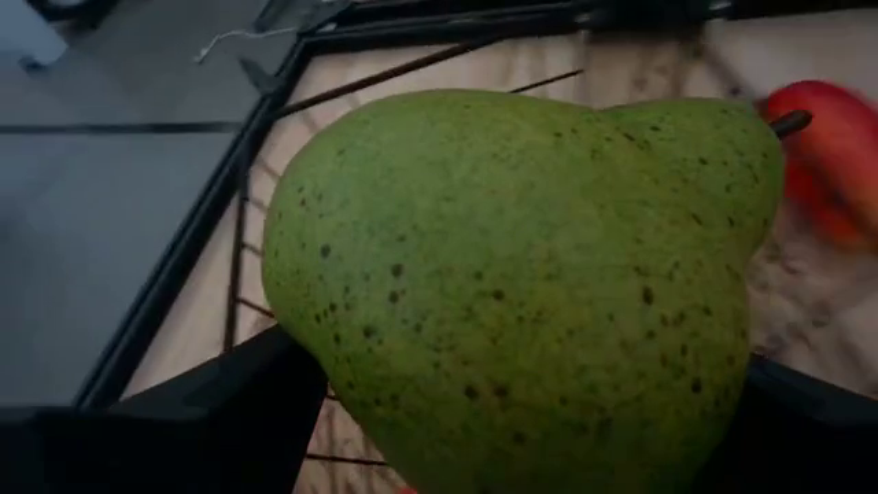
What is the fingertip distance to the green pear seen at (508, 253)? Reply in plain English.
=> Close to 5.5 centimetres.
